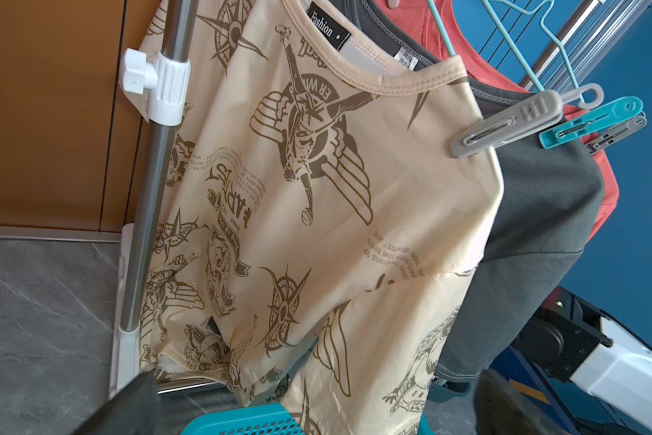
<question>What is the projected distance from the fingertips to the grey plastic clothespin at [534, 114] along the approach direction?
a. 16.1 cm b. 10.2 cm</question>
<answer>b</answer>
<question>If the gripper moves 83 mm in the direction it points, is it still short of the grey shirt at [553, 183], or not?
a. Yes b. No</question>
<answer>a</answer>
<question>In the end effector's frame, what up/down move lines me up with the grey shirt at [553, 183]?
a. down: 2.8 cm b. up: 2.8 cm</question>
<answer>a</answer>
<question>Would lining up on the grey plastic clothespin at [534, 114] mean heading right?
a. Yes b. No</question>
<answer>a</answer>
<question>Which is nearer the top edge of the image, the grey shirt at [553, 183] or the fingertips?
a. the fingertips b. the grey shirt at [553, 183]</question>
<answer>b</answer>
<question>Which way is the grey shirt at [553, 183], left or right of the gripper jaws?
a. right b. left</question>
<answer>a</answer>
